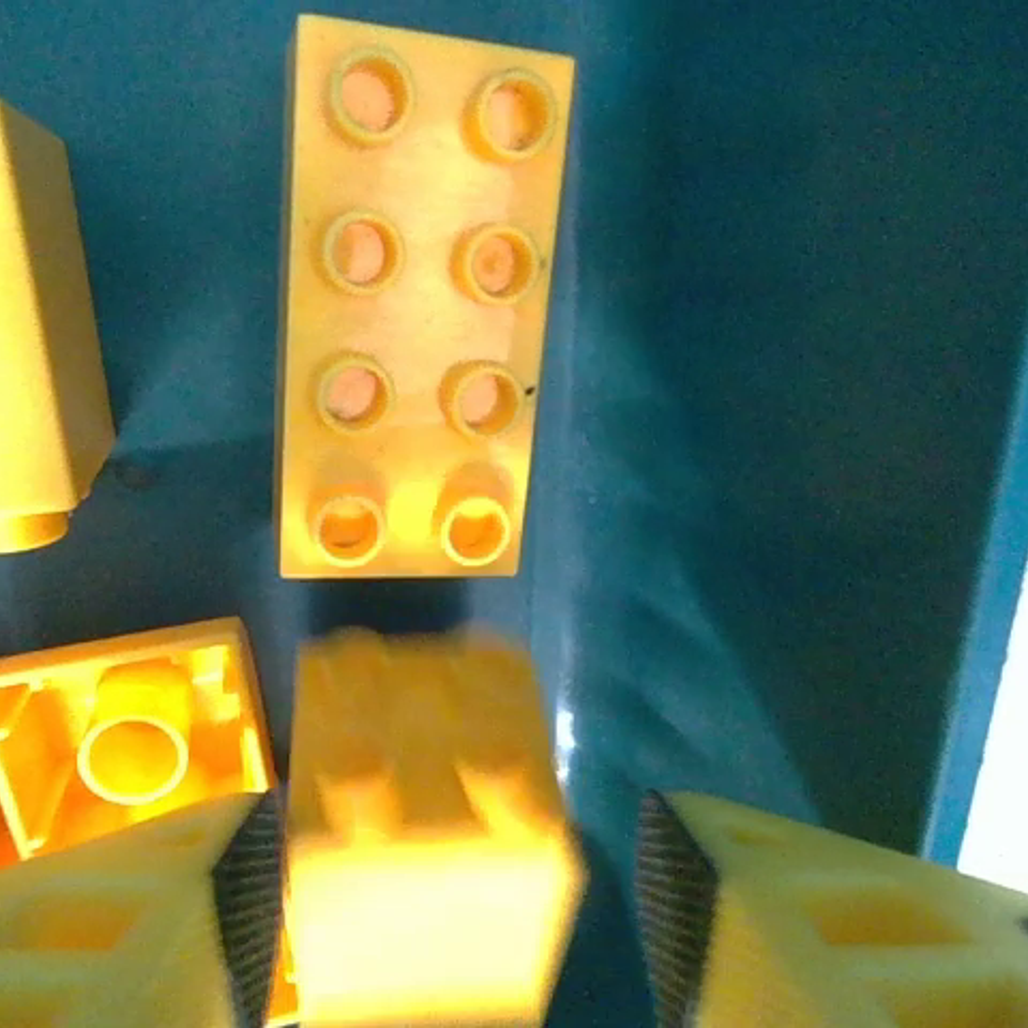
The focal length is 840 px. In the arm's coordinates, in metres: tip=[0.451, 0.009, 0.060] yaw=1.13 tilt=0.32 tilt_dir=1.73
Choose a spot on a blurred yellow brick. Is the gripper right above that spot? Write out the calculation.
Blurred yellow brick: at (429, 825)
Going straight down, the gripper lands at: (461, 834)
Offset right in the picture: about -0.005 m
Offset up in the picture: about 0.006 m
Picture right, in the arm's axes = (cos(yaw), sin(yaw)) = (cos(1.13), sin(1.13)) = (0.427, 0.904)
Picture up, in the arm's axes = (-sin(yaw), cos(yaw)) = (-0.904, 0.427)
Move = offset right * picture right + offset up * picture up = -0.005 * (0.427, 0.904) + 0.006 * (-0.904, 0.427) = (-0.008, -0.002) m
Goal = tip + move = (0.451, 0.009) + (-0.008, -0.002) = (0.443, 0.007) m
Length of the move = sqrt((-0.008)^2 + (-0.002)^2) = 0.008 m
Lined up (within 0.02 m)? 0.008 < 0.02, so yes
